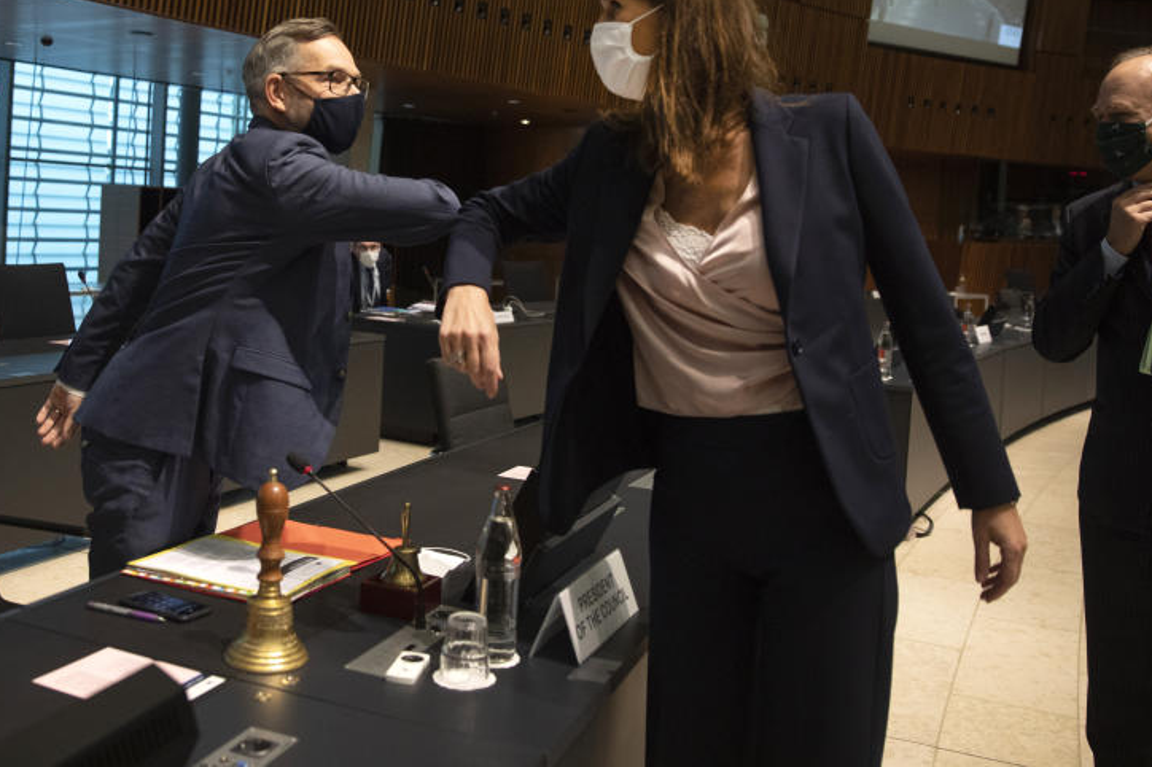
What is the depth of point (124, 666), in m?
1.34
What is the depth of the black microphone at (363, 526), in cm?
159.1
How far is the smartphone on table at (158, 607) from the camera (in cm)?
158.1
